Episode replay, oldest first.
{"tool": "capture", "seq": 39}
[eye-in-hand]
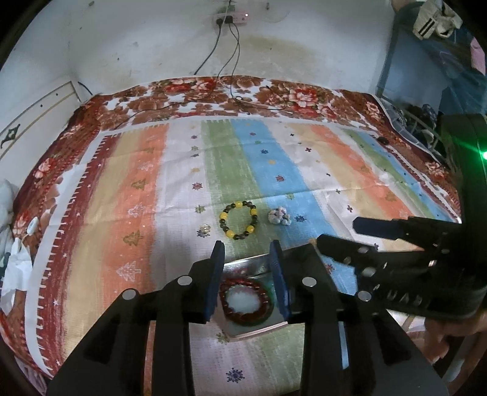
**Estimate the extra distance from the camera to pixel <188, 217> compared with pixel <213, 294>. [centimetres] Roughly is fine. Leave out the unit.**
26

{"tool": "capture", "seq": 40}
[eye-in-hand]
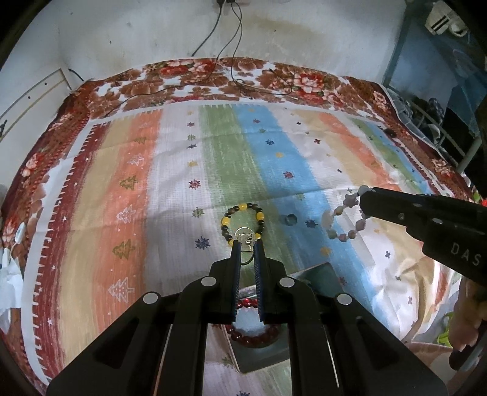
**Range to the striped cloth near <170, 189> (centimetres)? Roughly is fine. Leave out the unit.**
32

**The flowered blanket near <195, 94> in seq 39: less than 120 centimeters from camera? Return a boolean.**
true

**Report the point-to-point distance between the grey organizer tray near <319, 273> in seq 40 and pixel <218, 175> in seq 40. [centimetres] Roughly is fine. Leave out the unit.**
25

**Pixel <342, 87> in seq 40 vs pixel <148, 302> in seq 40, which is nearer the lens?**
pixel <148, 302> in seq 40

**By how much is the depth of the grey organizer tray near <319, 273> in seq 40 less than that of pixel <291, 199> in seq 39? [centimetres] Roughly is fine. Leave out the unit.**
19

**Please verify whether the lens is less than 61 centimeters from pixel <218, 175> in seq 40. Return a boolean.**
true

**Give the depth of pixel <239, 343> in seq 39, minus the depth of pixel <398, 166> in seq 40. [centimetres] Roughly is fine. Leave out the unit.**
-32

